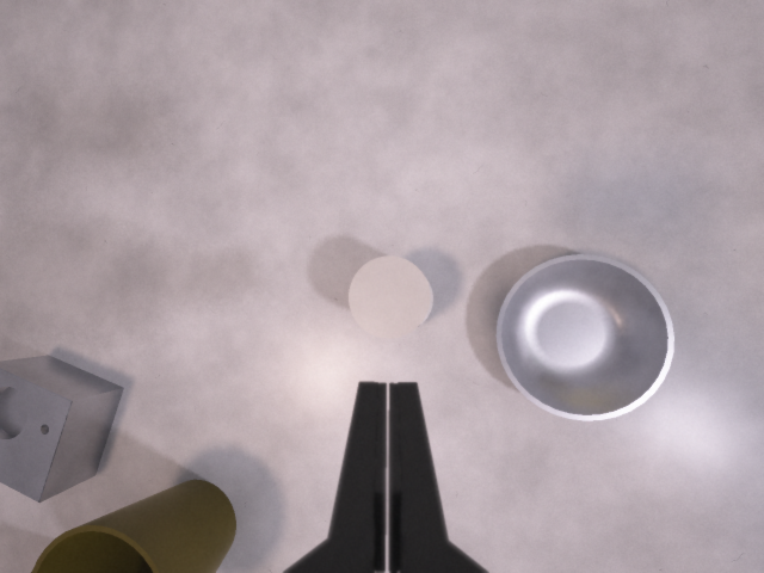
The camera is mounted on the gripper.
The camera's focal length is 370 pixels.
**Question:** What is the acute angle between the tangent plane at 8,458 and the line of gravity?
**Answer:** 90°

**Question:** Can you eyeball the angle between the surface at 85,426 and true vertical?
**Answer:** 0°

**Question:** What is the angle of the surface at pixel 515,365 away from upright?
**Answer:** 37°

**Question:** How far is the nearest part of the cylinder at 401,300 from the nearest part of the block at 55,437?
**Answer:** 7.9 inches

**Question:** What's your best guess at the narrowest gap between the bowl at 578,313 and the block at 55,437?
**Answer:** 10.9 inches

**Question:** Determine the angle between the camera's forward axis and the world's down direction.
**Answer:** 10°

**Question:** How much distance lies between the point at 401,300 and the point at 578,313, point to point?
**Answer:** 4.5 inches

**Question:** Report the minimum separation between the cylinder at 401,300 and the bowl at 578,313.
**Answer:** 1.6 inches

